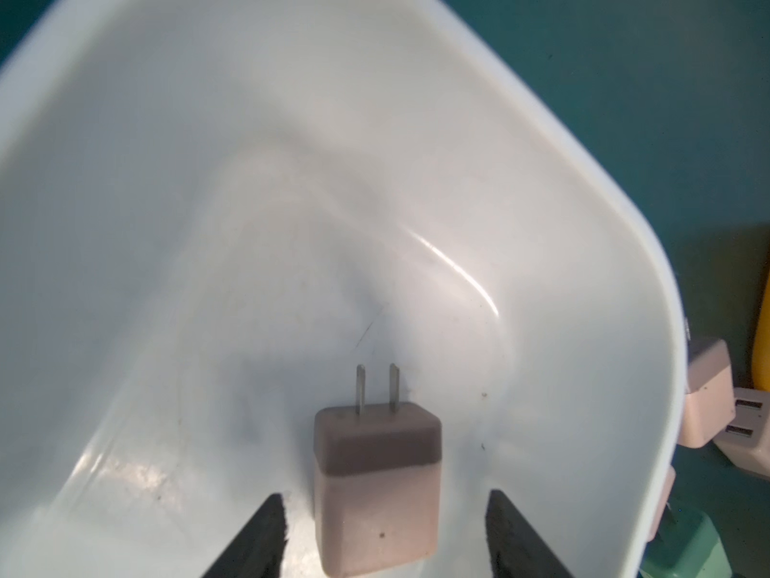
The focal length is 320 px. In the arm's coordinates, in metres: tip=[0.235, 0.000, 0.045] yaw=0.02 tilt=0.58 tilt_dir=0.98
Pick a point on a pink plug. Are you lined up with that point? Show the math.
Pink plug: at (377, 480)
Going straight down, the gripper lands at: (385, 486)
Error right in the picture: about -0.003 m
Error up in the picture: about 0.002 m
Picture right, in the arm's axes = (cos(yaw), sin(yaw)) = (cos(0.02), sin(0.02)) = (1.000, 0.020)
Picture up, in the arm's axes = (-sin(yaw), cos(yaw)) = (-0.020, 1.000)
Move = error right * picture right + error up * picture up = -0.003 * (1.000, 0.020) + 0.002 * (-0.020, 1.000) = (-0.003, 0.002) m
Goal = tip + move = (0.235, 0.000) + (-0.003, 0.002) = (0.232, 0.002) m
Length of the move = sqrt((-0.003)^2 + 0.002^2) = 0.004 m
Lined up (within 0.02 m)? 0.004 < 0.02, so yes
